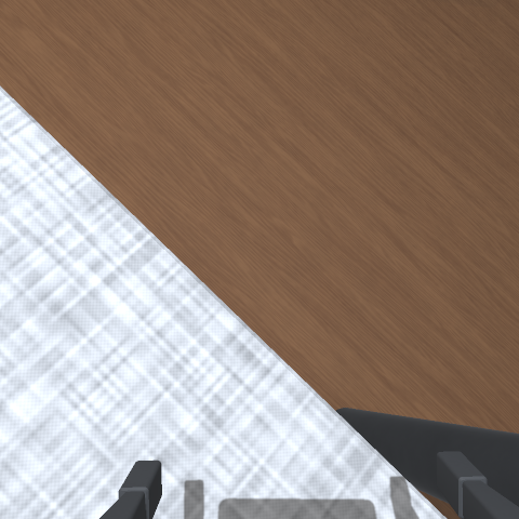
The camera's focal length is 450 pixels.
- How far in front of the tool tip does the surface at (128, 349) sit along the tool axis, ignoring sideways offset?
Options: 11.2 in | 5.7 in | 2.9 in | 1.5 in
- 2.9 in
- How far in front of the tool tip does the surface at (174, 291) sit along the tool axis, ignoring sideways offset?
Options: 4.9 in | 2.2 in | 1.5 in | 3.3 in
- 3.3 in
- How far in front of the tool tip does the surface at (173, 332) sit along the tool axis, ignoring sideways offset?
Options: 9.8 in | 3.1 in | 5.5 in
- 3.1 in
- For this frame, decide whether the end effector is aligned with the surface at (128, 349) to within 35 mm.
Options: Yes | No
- No
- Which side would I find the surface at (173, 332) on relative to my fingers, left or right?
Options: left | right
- left
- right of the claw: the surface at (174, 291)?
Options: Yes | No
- No
